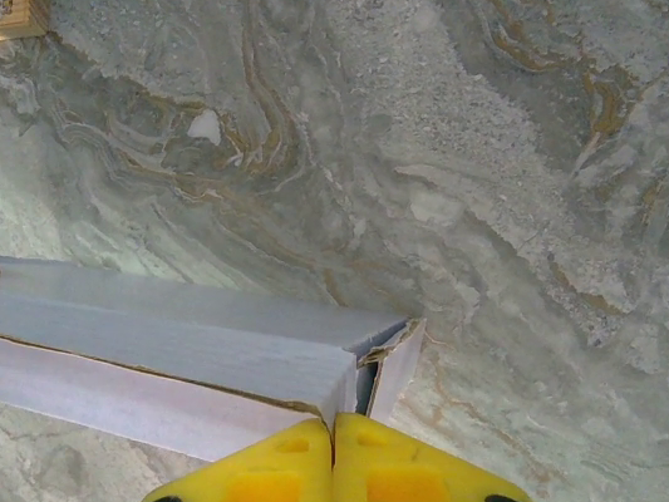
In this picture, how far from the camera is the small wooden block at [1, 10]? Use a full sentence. The image puts the small wooden block at [1, 10] at a depth of 0.30 metres.
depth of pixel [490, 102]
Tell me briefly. The camera is separated from pixel [490, 102] by 0.23 metres.
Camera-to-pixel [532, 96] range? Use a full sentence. In this image, the depth of pixel [532, 96] is roughly 0.22 metres.
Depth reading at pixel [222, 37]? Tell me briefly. Along the camera's viewing axis, pixel [222, 37] is 0.27 metres out.
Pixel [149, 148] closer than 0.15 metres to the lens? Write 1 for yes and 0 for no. 0
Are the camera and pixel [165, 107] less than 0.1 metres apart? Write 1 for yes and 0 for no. 0
